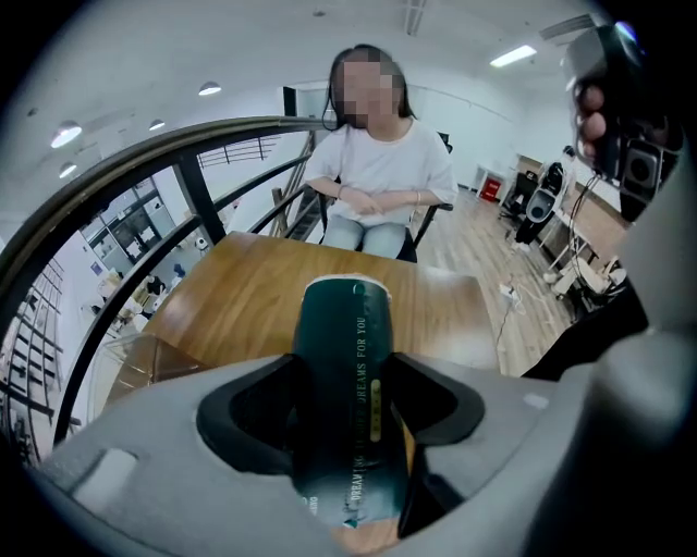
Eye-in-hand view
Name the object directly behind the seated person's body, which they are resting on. It is a chair with dark armrests.
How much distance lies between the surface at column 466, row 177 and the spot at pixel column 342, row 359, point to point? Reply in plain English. Around 5.31 meters, point to point.
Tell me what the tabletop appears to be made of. Wood, by the look of it
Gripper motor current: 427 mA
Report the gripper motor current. 427 mA
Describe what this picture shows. A gripper holds a dark green cylindrical item with lettering on it over a brown table, while a person in a white top sits on the far side, next to a dark railing.
